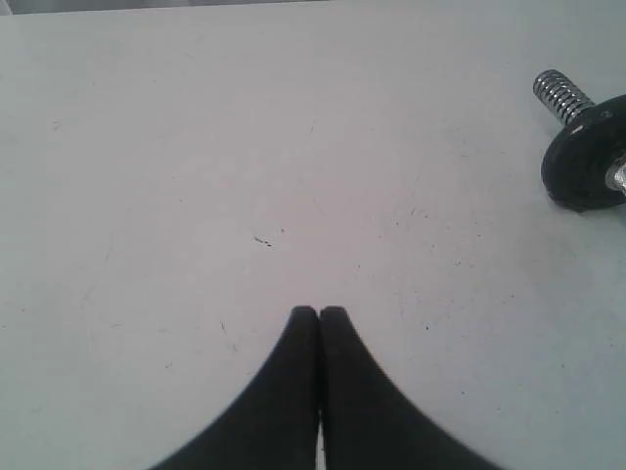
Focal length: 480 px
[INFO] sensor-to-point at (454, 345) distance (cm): 26.3
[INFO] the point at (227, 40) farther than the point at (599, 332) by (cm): 31.5
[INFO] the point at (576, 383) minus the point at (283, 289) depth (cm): -5.2
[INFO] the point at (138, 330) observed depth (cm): 27.9
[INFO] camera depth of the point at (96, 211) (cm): 35.9
